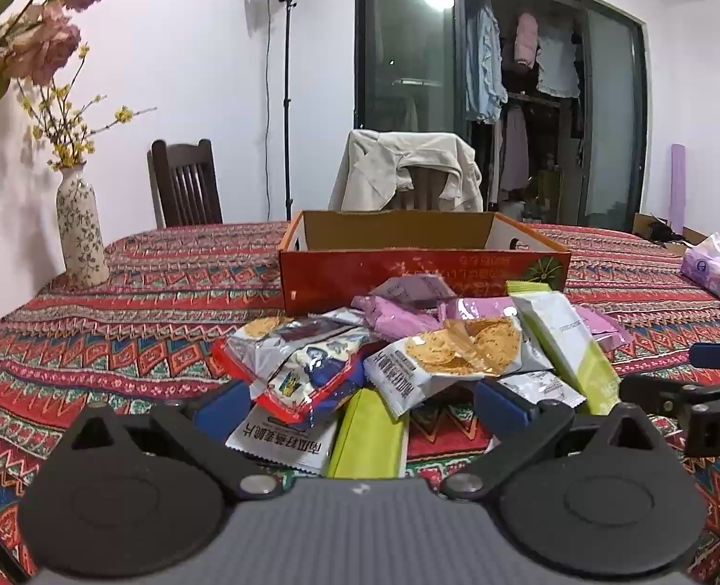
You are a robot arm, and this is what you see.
### farther from camera: point <233, 392> than point <502, 62>?
no

### Assess if point <218, 127> is at a larger distance from the camera than point <409, 107>.
no

### Depth to point <540, 108>, please. Use meters. Tell me briefly.
Somewhere near 3.21 metres.

### Which is closer to where the photo was taken from, point <598, 33> or point <530, 126>? Tell me briefly.
Point <598, 33>, it seems.

### Length of the straight line joining point <218, 127> and point <233, 392>? Use meters. Tell me briefly.
Looks like 1.43 metres.

